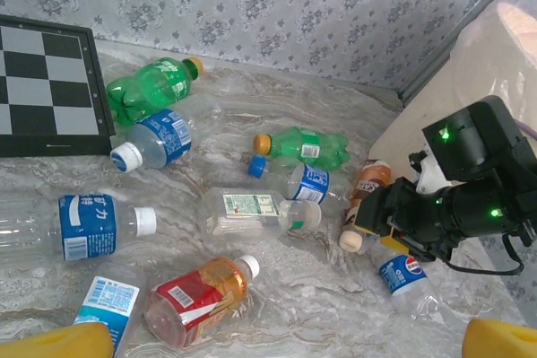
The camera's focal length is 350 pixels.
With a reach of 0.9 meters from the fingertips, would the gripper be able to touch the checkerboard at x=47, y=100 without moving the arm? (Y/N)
Y.
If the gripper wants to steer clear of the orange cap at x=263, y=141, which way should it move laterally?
right
